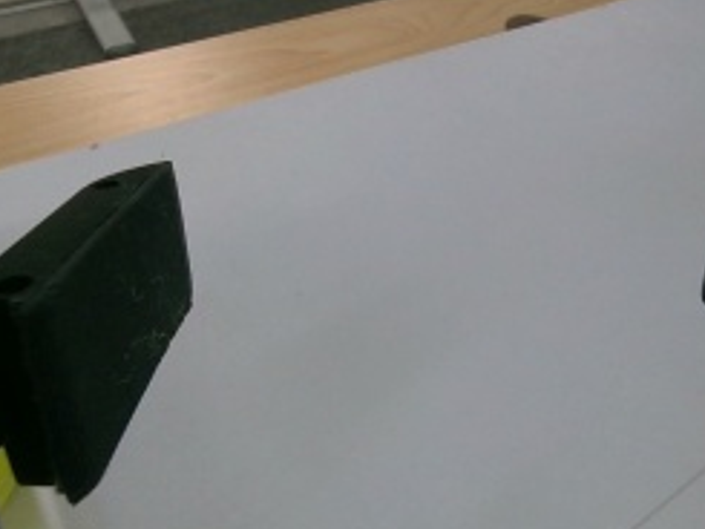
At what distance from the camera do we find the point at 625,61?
1.454 feet

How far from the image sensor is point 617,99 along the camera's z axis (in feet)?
1.354

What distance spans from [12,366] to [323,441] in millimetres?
196

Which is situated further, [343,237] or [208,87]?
[208,87]

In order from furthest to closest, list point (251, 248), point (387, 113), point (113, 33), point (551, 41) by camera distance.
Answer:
point (113, 33)
point (551, 41)
point (387, 113)
point (251, 248)

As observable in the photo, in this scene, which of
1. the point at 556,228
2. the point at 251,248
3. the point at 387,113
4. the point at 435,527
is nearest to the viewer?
the point at 435,527

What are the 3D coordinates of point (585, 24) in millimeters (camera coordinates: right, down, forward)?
(183, -189, 472)

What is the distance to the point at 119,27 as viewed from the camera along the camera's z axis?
4.950 ft

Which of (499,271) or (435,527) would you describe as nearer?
(435,527)

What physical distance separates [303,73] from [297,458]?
0.284m

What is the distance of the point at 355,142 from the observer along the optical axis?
0.365 m

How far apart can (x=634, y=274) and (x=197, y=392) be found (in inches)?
8.80

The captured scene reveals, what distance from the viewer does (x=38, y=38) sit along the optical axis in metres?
1.515

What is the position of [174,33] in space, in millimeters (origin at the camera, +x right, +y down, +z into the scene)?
(-437, -573, 1570)

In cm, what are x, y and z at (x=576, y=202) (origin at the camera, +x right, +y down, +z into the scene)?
(12.8, -3.5, 34.6)

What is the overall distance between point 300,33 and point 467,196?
0.211 m

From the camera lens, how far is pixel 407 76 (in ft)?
1.342

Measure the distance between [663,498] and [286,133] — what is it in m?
0.267

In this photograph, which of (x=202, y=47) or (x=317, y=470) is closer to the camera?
(x=317, y=470)

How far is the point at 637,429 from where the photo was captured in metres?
0.263

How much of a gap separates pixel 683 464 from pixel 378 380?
0.442 ft

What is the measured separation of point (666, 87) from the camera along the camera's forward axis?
16.79 inches

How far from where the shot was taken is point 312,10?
5.578 ft
